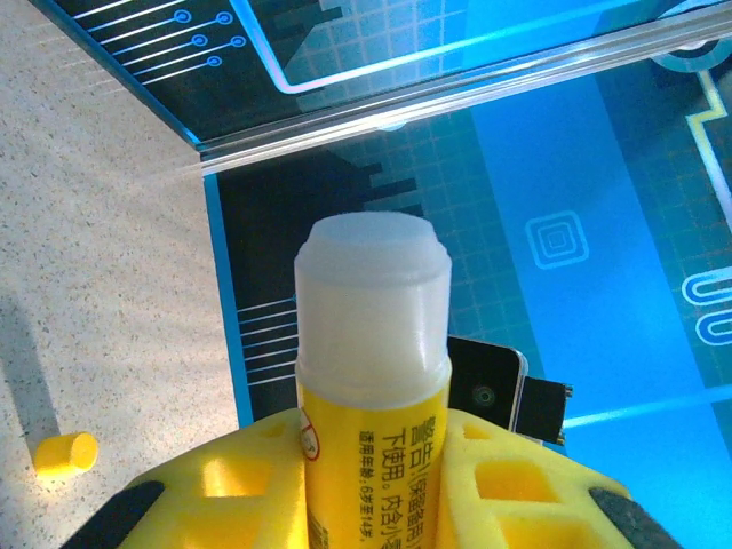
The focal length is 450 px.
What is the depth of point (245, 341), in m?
0.669
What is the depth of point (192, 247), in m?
0.560
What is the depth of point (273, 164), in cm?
71.9
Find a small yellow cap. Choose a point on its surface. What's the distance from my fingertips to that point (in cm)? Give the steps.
Where the fingertips would meet: pixel (371, 437), depth: about 9.3 cm
Small yellow cap: pixel (63, 454), depth: about 27.7 cm
Ahead = object depth - fingertip depth = 27.7 - 9.3 = 18.4 cm
Right of the fingertips: about -19.1 cm
Down from the fingertips: about 7.9 cm
Distance = sqrt(ahead^2 + right^2 + down^2) = sqrt(18.4^2 + (-19.1)^2 + 7.9^2) = 27.7 cm
